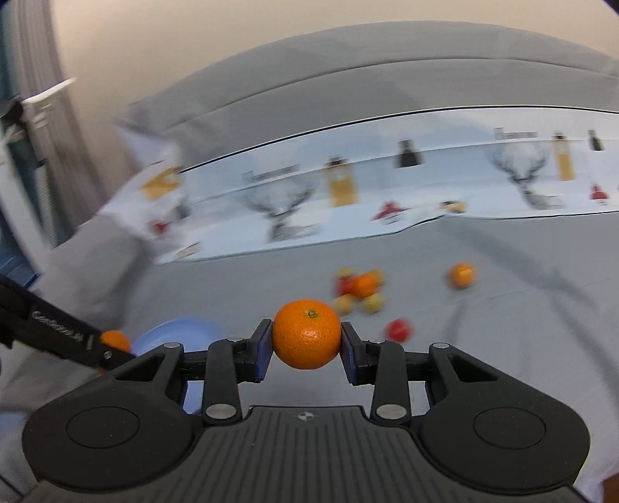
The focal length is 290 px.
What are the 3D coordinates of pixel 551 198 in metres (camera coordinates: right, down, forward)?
(0.568, -0.144, 0.484)

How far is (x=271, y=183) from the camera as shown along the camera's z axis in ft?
2.20

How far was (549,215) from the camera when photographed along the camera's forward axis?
0.45 metres

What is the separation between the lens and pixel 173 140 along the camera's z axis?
0.64 meters

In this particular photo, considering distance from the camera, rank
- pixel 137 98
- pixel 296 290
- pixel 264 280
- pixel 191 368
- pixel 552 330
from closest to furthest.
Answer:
pixel 191 368 < pixel 552 330 < pixel 296 290 < pixel 264 280 < pixel 137 98

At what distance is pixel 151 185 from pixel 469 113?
770mm

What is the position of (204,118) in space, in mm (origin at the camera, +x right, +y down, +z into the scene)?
(-254, -350, 618)

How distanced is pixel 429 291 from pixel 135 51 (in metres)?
1.08

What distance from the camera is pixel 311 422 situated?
55 millimetres

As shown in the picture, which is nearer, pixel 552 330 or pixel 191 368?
pixel 191 368

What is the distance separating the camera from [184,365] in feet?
0.28

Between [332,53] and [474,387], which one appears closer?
[474,387]

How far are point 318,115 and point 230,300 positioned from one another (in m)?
0.43

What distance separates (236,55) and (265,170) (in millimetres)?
308

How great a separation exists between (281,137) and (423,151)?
322 mm

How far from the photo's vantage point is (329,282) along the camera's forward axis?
477 millimetres

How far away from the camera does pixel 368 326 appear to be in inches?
15.06

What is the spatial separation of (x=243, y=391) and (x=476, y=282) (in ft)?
1.20

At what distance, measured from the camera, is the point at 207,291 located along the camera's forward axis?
0.53m

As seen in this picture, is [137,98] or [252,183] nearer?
[252,183]

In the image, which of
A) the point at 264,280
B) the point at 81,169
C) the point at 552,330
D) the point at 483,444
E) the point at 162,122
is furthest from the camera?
the point at 81,169

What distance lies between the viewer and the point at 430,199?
0.58 meters

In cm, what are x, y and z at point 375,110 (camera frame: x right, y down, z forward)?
(14.7, -32.5, 55.6)
